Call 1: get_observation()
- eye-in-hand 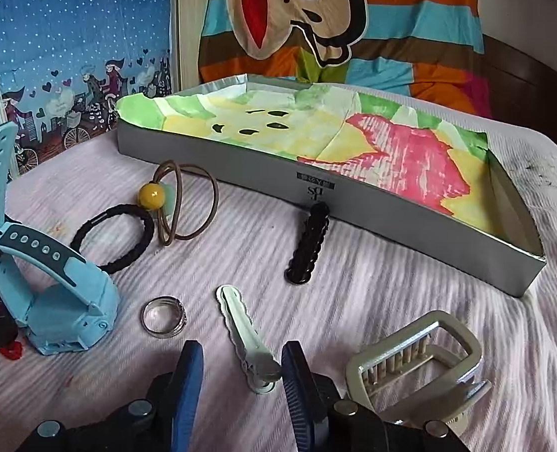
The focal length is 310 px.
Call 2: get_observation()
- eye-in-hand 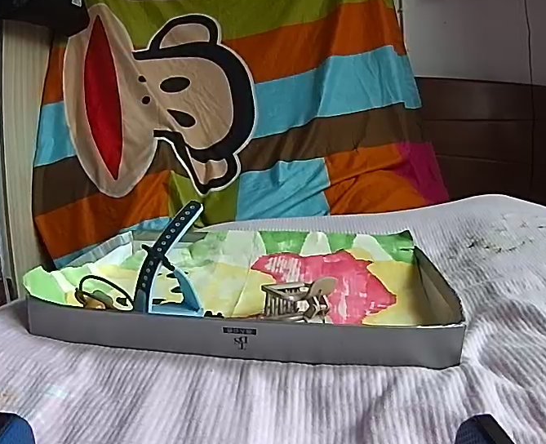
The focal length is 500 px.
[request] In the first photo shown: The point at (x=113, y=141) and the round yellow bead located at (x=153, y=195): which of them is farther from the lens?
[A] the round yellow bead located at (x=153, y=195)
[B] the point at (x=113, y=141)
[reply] B
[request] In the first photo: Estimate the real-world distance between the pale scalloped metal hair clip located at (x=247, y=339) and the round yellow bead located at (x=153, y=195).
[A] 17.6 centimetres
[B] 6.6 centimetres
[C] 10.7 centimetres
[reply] C
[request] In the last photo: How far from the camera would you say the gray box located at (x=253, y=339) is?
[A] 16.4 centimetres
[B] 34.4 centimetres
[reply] B
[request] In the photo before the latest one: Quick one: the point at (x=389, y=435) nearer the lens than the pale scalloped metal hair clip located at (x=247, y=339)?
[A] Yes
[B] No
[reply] A
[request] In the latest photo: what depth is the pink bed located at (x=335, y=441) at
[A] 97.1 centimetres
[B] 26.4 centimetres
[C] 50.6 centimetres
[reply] B
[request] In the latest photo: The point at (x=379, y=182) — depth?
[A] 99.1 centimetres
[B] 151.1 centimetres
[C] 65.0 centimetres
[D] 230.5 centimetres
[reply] B
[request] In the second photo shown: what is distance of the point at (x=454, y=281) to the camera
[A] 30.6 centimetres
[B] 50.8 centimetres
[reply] B
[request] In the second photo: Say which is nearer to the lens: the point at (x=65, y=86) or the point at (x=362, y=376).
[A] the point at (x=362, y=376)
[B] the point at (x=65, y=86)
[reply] A
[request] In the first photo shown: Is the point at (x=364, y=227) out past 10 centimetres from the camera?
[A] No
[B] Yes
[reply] B
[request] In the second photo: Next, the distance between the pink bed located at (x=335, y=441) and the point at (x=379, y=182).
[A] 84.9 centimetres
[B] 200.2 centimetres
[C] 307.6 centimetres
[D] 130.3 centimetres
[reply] D
